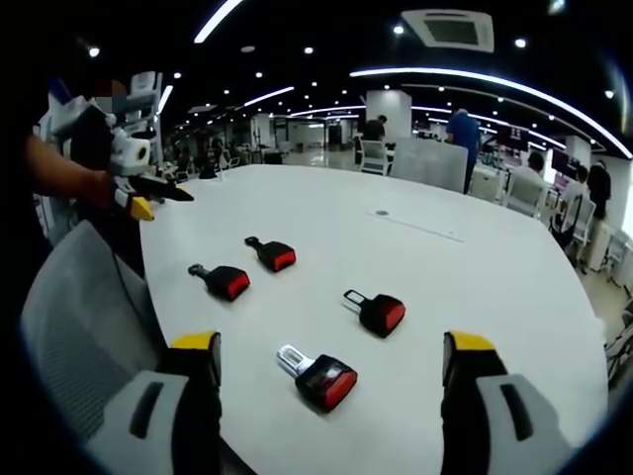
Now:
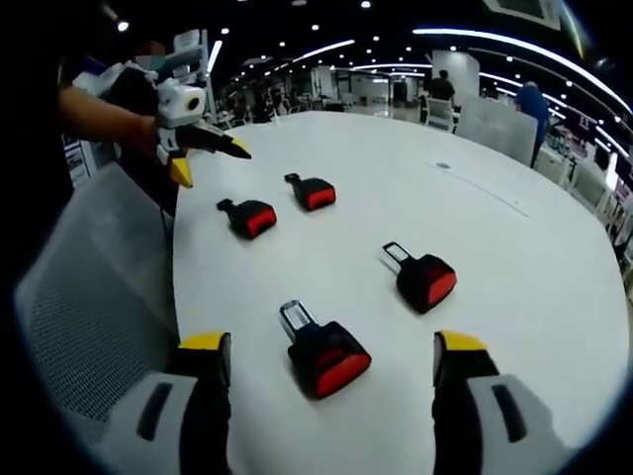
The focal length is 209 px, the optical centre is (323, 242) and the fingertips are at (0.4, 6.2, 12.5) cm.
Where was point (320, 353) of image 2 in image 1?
[320, 377]
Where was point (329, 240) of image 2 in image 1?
[298, 295]
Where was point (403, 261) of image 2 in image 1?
[361, 303]
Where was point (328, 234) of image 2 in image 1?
[296, 290]
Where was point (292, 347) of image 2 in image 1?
[296, 379]
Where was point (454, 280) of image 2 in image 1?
[403, 309]
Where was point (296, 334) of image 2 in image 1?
[295, 370]
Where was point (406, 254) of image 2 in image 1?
[362, 297]
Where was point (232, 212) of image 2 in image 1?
[208, 278]
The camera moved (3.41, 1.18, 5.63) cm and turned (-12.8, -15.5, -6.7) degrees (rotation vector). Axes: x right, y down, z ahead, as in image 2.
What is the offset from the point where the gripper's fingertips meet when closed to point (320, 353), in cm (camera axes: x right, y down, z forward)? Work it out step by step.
In image 1: (320, 377)
Lens distortion: too large to triangulate
Estimated depth ≈ 12.6 cm
Right of the camera ≈ -0.3 cm
Down from the camera ≈ 7.5 cm
From the fingertips = (right, down, depth) − fingertips = (-0.3, 7.5, 12.6) − (0.4, 6.2, 12.5) = (-0.7, 1.3, 0.1) cm
Between the fingers? maybe
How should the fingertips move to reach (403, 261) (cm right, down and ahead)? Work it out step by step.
In image 1: (361, 303)
Lens distortion: too large to triangulate
Estimated depth ≈ 20.1 cm
Right of the camera ≈ 8.0 cm
Down from the camera ≈ 2.0 cm
From the fingertips = (right, down, depth) − fingertips = (8.0, 2.0, 20.1) − (0.4, 6.2, 12.5) = (7.6, -4.2, 7.6) cm
Between the fingers? no
